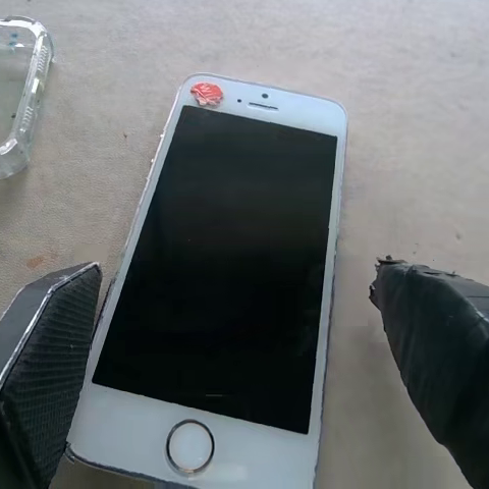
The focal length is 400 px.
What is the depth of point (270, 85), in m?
0.147
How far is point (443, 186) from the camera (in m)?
0.133
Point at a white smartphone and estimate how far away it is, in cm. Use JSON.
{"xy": [201, 396], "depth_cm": 9.2}
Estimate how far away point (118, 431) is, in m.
0.087
